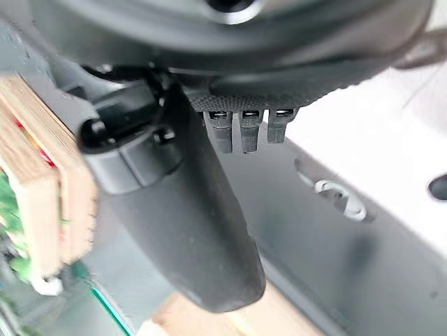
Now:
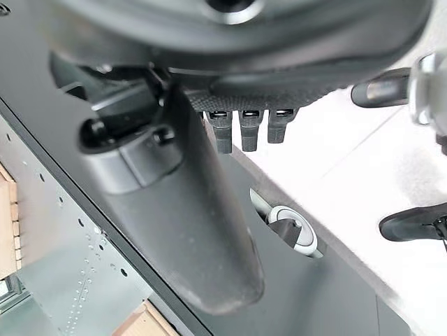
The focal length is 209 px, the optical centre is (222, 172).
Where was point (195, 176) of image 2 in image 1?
on the gripper
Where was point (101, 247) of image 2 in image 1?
hidden
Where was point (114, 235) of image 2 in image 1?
hidden
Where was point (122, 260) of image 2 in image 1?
hidden
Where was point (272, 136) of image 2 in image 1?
on the gripper
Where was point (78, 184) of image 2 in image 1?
hidden
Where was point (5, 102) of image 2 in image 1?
hidden
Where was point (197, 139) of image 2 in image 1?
on the gripper
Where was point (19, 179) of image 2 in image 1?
hidden
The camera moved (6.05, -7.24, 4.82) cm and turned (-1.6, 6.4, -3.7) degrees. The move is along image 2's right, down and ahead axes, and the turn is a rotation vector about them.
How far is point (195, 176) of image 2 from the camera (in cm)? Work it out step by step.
In image 1: it moves with the camera, so can't triangulate
Depth by eye ~ 6.3 cm
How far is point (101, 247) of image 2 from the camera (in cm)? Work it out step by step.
In image 1: hidden, so can't triangulate
Depth by eye ~ 28.7 cm
